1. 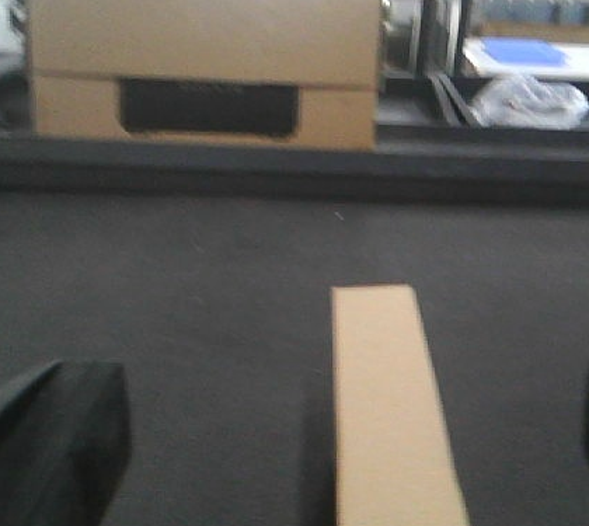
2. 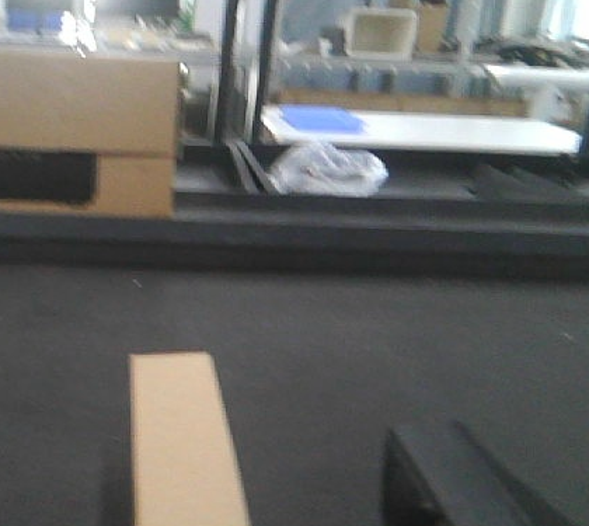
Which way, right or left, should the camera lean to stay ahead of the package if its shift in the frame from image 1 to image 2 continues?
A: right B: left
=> B: left
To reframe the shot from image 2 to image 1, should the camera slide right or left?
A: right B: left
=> B: left
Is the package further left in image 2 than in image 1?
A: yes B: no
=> A: yes
